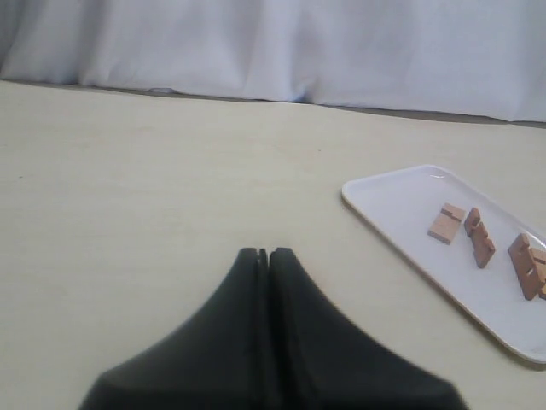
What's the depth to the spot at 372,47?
67.0 centimeters.

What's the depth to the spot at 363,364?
6.2 centimeters.

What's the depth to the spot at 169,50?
61.2 centimeters.

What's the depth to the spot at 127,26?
58.1 centimeters.

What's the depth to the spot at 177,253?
37.5 centimeters.

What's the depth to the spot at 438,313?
37.1 centimeters.

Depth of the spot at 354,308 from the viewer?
35.8 centimeters.

